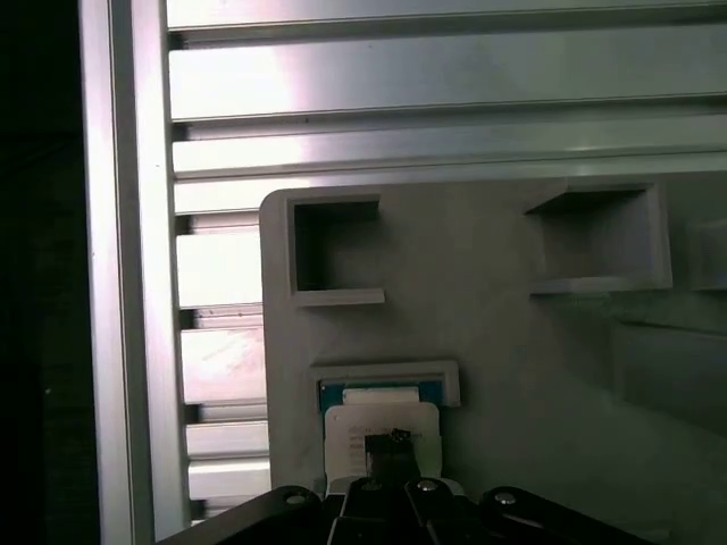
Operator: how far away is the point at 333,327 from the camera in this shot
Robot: The camera is separated from the point at 333,327 by 183 millimetres.
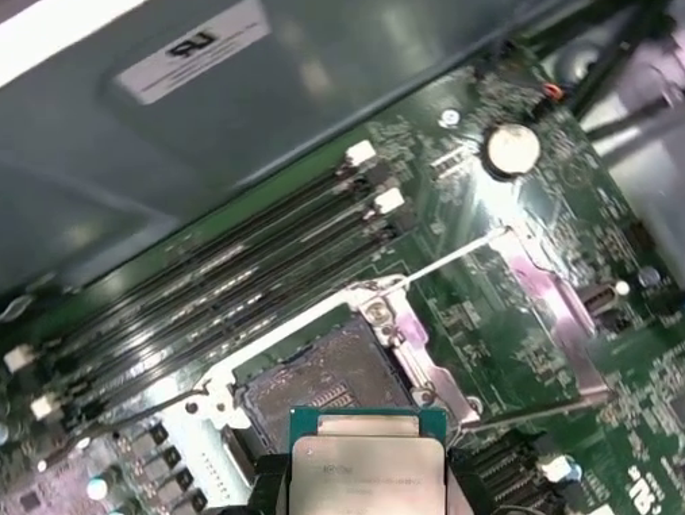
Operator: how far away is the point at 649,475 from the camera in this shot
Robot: The camera is separated from the point at 649,475 by 209 millimetres.
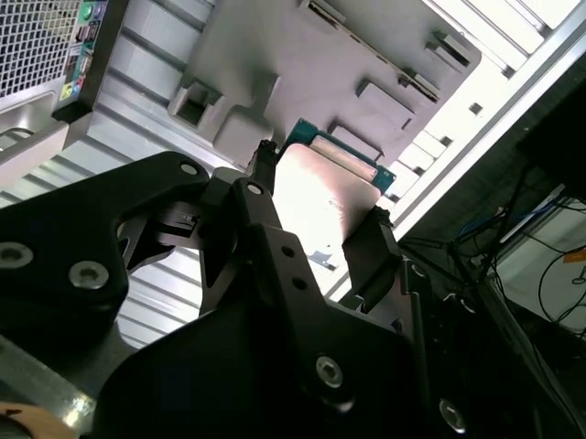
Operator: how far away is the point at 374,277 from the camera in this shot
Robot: The camera is separated from the point at 374,277 by 131 millimetres.
